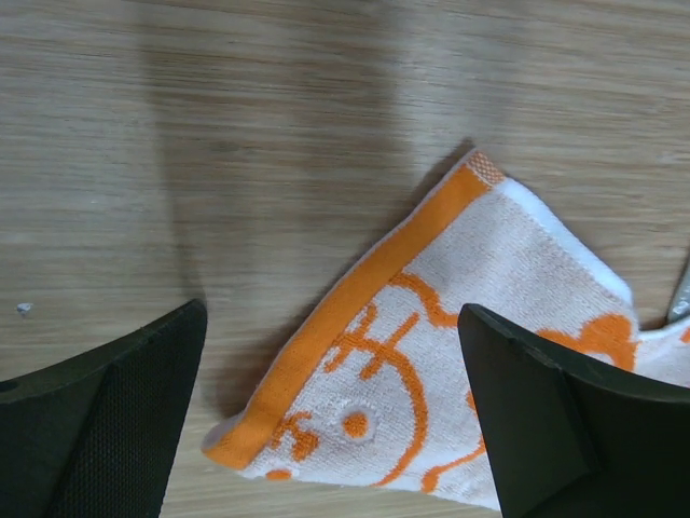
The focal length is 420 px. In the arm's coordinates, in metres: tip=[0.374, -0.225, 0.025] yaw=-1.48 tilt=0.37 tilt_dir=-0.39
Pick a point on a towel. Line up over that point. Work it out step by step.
Towel: at (362, 401)
Going straight down, the gripper lands at: (333, 300)
Offset right in the image ~ 0.011 m
Offset up in the image ~ -0.046 m
Image right, in the arm's axes = (cos(yaw), sin(yaw)) = (cos(-1.48), sin(-1.48)) = (0.091, -0.996)
Image up, in the arm's axes = (-sin(yaw), cos(yaw)) = (0.996, 0.091)
Move = offset right * image right + offset up * image up = 0.011 * (0.091, -0.996) + (-0.046) * (0.996, 0.091) = (-0.045, -0.015) m
Target = tip + move = (0.374, -0.225) + (-0.045, -0.015) = (0.329, -0.240) m
Distance to move = sqrt((-0.045)**2 + (-0.015)**2) = 0.047 m
Lined up to begin with (within 0.02 m)? 0.047 >= 0.02, so no
